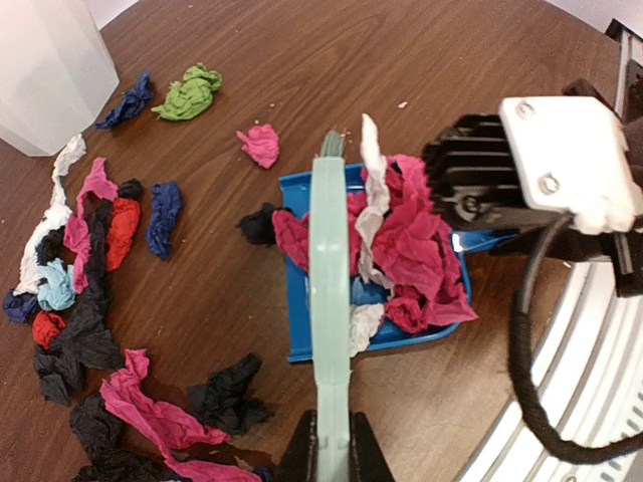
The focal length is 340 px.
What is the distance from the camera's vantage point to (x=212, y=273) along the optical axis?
0.736 ft

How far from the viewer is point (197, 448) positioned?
183 millimetres

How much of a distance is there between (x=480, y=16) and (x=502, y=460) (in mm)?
450

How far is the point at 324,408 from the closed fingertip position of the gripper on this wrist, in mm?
17

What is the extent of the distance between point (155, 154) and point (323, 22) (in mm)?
231

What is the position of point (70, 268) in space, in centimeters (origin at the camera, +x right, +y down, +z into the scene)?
(-21.5, 1.4, 22.4)

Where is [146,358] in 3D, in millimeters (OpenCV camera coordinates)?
(-123, 72, 195)

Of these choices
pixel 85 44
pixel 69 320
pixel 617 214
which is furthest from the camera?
pixel 85 44

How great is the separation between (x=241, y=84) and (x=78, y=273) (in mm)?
221

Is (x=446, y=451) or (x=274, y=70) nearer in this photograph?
(x=446, y=451)

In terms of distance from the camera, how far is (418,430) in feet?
0.591

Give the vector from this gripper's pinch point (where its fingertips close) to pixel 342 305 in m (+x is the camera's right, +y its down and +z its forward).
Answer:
(0.002, -0.039, -0.010)

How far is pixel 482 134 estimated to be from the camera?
0.094 m

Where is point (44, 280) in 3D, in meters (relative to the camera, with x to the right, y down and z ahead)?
(-0.253, 0.026, 0.225)

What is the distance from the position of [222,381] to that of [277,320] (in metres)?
0.052

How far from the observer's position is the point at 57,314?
0.216 m

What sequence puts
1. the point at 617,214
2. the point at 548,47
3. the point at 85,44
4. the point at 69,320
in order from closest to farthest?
the point at 617,214 < the point at 69,320 < the point at 85,44 < the point at 548,47

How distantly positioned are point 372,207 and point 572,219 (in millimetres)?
116

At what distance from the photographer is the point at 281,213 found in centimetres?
21.5

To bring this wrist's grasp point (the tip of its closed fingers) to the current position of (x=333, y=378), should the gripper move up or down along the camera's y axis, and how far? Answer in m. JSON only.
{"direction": "up", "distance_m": 0.019}

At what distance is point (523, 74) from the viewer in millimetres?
276

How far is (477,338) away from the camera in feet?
0.644

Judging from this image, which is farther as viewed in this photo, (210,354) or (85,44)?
(85,44)

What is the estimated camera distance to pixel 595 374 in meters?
0.177

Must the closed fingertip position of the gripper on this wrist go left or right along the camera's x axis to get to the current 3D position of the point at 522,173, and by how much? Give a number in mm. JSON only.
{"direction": "right", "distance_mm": 55}

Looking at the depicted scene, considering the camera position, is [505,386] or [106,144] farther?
[106,144]

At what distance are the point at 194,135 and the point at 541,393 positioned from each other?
337mm
